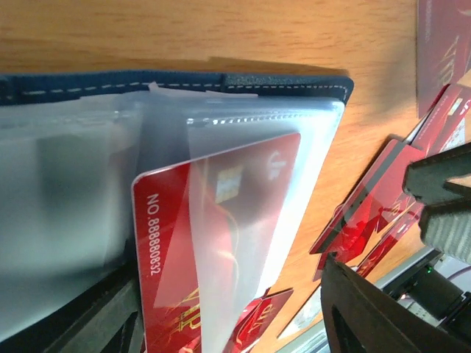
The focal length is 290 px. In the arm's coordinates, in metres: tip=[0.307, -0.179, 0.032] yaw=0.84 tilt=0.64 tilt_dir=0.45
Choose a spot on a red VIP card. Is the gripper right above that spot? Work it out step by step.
Red VIP card: at (251, 174)
Where the gripper would land: (224, 261)
Error right in the image ≈ 0.012 m
Error up in the image ≈ 0.033 m
Image right, in the arm's axes = (cos(yaw), sin(yaw)) = (cos(0.84), sin(0.84)) = (0.667, 0.745)
Image up, in the arm's axes = (-sin(yaw), cos(yaw)) = (-0.745, 0.667)
Move = error right × image right + error up × image up = 0.012 × (0.667, 0.745) + 0.033 × (-0.745, 0.667) = (-0.017, 0.031) m
Target = tip + move = (0.307, -0.179) + (-0.017, 0.031) = (0.290, -0.148) m
Length of the move = √((-0.017)² + 0.031²) = 0.035 m
Lined up (within 0.02 m)? 0.035 ≥ 0.02, so no
